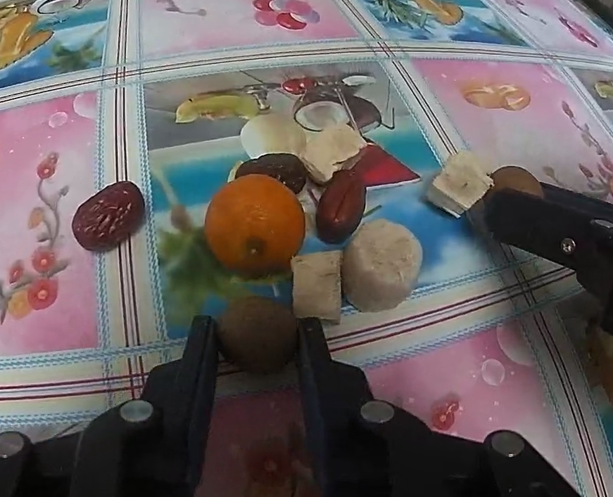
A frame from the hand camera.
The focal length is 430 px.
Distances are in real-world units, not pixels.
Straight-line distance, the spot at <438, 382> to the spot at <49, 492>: 11.6 cm.
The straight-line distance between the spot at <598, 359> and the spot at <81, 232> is 20.2 cm.
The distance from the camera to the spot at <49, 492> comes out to 6.0 cm.
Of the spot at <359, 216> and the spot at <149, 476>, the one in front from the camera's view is the spot at <149, 476>.
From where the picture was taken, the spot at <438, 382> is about 13.4 cm away.
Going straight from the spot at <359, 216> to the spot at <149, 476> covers 11.2 cm.
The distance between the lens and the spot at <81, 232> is 13.0 cm.
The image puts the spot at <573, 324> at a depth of 15.1 cm.
